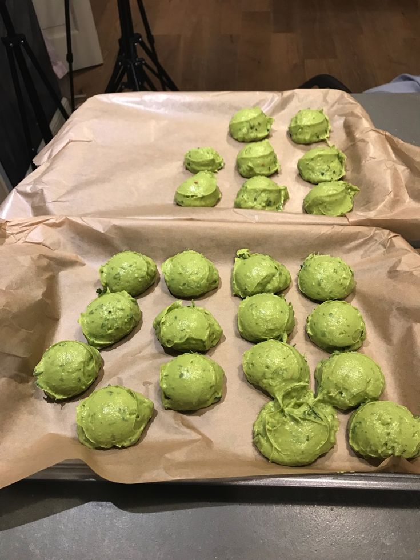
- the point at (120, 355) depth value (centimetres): 55.6
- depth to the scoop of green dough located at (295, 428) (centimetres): 47.8
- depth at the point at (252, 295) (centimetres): 57.7
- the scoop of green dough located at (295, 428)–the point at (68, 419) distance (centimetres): 17.7
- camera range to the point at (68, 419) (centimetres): 51.4
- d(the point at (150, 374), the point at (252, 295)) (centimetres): 11.4
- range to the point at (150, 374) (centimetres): 54.0
